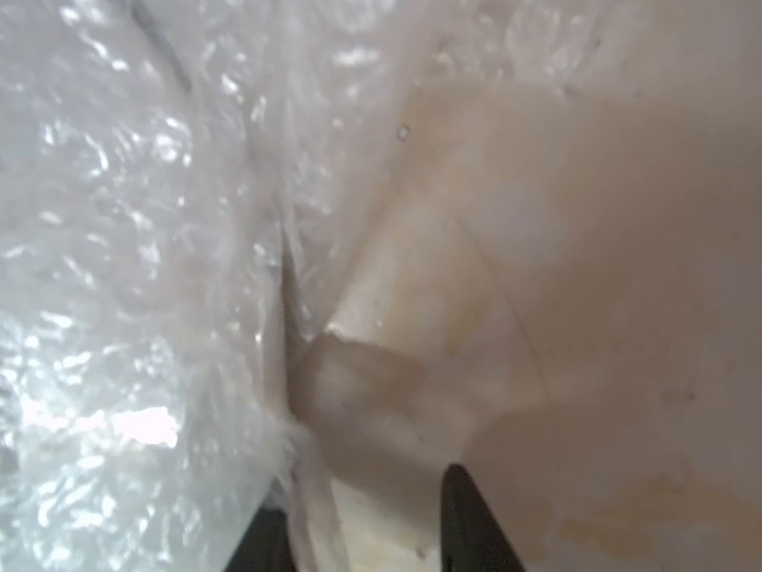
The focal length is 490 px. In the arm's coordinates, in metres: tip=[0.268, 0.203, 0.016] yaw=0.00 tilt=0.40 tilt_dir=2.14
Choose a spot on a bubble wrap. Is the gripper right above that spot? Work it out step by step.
Bubble wrap: pixel (42, 39)
Spot straight below the gripper: (368, 480)
Gap right in the image ≈ -0.055 m
Gap up in the image ≈ 0.082 m
Image right, in the arm's axes = (cos(yaw), sin(yaw)) = (cos(0.00), sin(0.00)) = (1.000, 0.000)
Image up, in the arm's axes = (-sin(yaw), cos(yaw)) = (0.000, 1.000)
Move = gap right × image right + gap up × image up = -0.055 × (1.000, 0.000) + 0.082 × (0.000, 1.000) = (-0.055, 0.082) m
New position = tip + move = (0.268, 0.203) + (-0.055, 0.082) = (0.213, 0.285) m
Distance to move = √((-0.055)² + 0.082²) = 0.099 m
Lined up (within 0.02 m)? 0.099 ≥ 0.02, so no
